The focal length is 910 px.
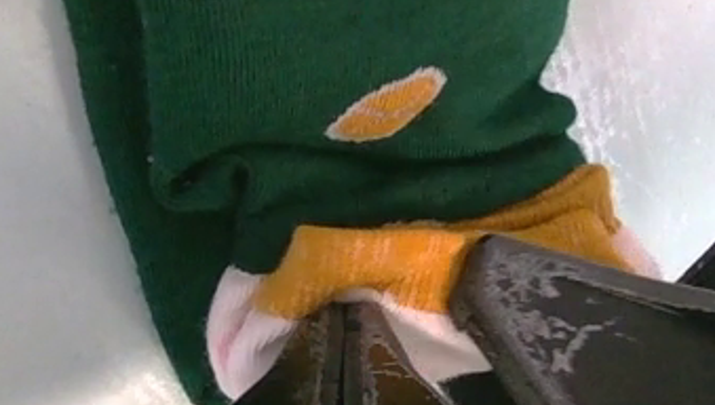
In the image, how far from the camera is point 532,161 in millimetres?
153

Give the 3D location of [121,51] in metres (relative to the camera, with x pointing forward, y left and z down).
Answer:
(0.119, 0.031, -0.020)

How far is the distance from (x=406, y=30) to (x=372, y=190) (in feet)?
0.084

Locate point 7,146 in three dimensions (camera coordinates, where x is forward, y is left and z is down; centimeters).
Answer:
(11.8, 4.6, -0.7)

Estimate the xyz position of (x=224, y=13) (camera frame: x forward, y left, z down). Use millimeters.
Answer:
(116, 17, -24)

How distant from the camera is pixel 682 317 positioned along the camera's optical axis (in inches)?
5.64

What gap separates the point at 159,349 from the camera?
14.5 centimetres

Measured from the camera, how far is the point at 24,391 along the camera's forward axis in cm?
13.4

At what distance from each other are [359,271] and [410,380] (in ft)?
0.099

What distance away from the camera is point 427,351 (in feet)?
0.466

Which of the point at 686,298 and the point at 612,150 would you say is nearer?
the point at 686,298

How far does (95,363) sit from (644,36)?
0.414ft

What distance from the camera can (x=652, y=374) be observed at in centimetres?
13.8

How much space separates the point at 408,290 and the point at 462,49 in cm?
3.7

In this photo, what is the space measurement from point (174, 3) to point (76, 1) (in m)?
0.013

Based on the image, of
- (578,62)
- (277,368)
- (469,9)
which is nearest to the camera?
(277,368)

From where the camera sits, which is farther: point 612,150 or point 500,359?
point 612,150

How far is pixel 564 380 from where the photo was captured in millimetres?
135

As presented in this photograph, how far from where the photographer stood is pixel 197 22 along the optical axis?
11.5cm

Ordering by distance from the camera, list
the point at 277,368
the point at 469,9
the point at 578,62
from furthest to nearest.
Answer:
the point at 578,62, the point at 469,9, the point at 277,368

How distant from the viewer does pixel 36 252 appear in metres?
0.126
